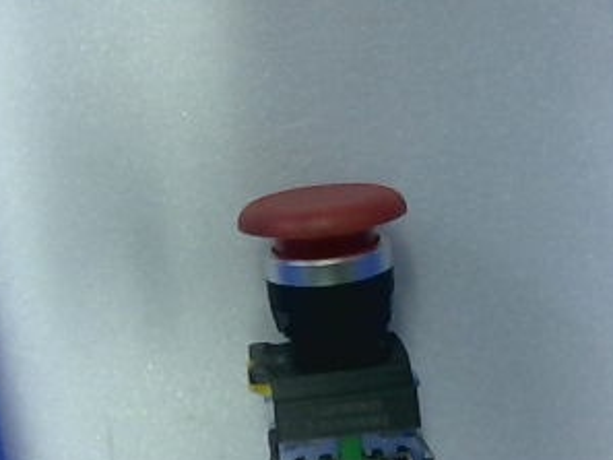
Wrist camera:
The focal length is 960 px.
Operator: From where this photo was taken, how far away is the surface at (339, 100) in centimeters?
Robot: Looks like 23.5 centimetres.
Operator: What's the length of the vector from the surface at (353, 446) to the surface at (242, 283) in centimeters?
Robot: Estimated: 5.0 centimetres.
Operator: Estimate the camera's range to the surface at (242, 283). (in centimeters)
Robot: Maybe 23.9 centimetres.
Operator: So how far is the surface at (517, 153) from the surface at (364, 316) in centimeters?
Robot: roughly 6.0 centimetres
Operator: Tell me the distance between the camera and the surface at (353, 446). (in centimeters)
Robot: It's about 21.5 centimetres away.
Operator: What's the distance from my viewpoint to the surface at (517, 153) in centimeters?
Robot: Looks like 23.7 centimetres.
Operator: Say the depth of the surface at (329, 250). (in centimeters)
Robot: The surface at (329, 250) sits about 20.9 centimetres away.
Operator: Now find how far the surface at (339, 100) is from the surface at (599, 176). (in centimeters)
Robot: approx 6.7 centimetres
